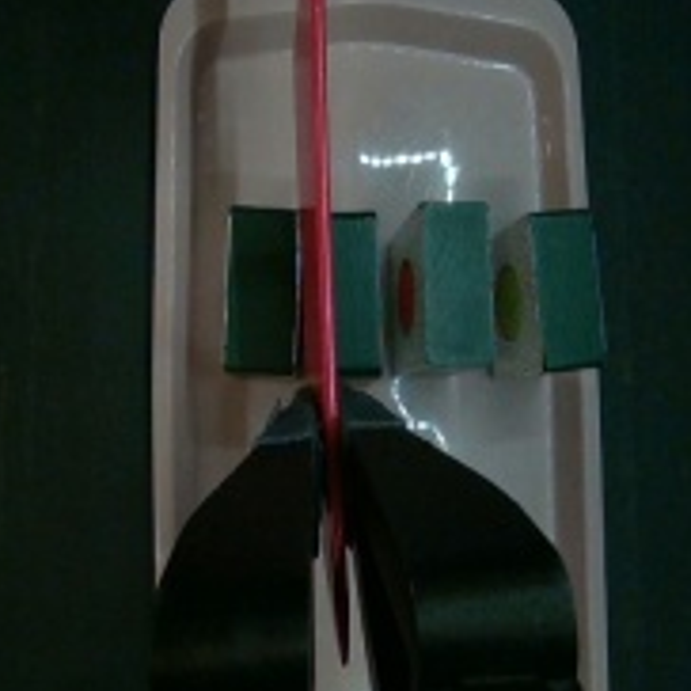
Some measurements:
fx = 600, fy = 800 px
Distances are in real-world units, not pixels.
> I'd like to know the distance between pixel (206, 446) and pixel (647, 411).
7.5 inches
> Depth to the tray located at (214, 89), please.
9.7 inches
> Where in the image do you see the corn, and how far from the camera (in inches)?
not found
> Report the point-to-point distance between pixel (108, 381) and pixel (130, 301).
1.0 inches
